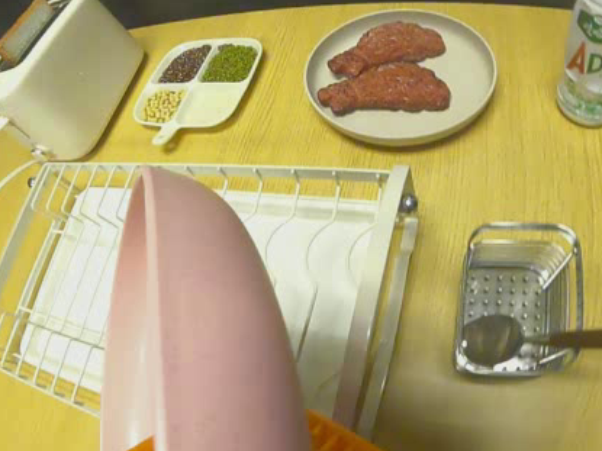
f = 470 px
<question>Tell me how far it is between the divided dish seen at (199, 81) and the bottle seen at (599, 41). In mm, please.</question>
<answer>461</answer>
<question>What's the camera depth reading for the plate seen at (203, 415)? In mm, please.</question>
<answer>71</answer>
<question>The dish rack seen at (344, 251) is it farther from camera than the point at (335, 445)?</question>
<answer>yes</answer>
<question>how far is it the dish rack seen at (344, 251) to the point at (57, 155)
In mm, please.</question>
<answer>434</answer>
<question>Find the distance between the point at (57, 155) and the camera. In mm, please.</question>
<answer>583</answer>
